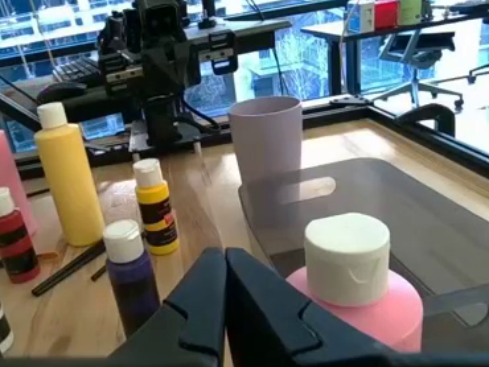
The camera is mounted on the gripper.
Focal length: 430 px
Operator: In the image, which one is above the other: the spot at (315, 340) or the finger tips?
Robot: the finger tips
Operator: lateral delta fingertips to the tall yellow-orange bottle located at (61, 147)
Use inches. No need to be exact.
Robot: left 6
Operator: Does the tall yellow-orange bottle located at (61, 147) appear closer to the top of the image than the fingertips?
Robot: yes
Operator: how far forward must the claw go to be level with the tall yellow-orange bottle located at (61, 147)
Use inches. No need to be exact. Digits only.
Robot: 13
